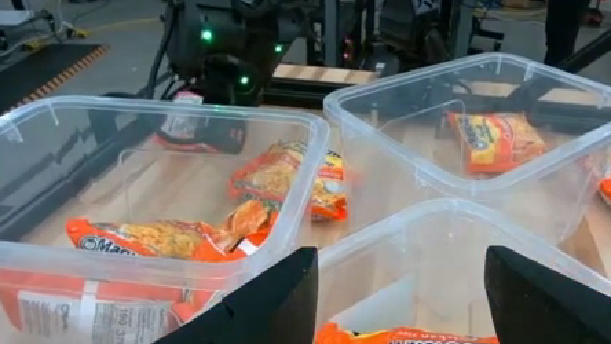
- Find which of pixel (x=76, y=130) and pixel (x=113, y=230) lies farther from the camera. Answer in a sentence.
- Depth comparison of pixel (x=76, y=130) and pixel (x=113, y=230): the farther is pixel (x=76, y=130).
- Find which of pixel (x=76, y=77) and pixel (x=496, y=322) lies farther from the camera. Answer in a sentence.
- Depth comparison of pixel (x=76, y=77) and pixel (x=496, y=322): the farther is pixel (x=76, y=77).
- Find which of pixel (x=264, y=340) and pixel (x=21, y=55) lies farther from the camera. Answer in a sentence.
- Depth comparison of pixel (x=264, y=340) and pixel (x=21, y=55): the farther is pixel (x=21, y=55).
